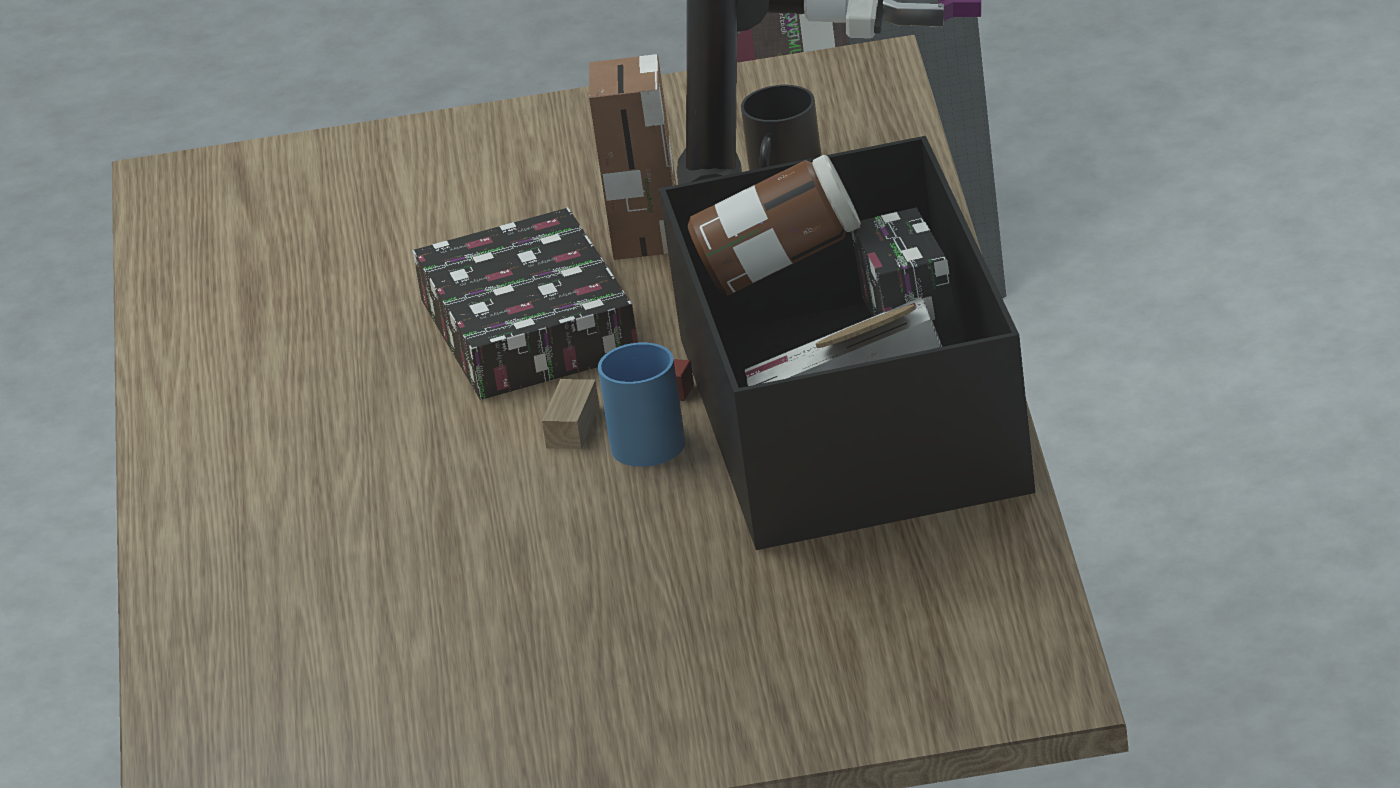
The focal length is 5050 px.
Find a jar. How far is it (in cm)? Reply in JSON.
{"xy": [773, 224], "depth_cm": 467.4}
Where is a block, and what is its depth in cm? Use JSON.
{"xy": [570, 414], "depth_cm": 472.7}
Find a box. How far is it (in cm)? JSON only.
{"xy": [904, 268], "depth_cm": 462.7}
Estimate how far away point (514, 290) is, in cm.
487.4
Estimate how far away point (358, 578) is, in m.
4.594
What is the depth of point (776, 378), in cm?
458.0
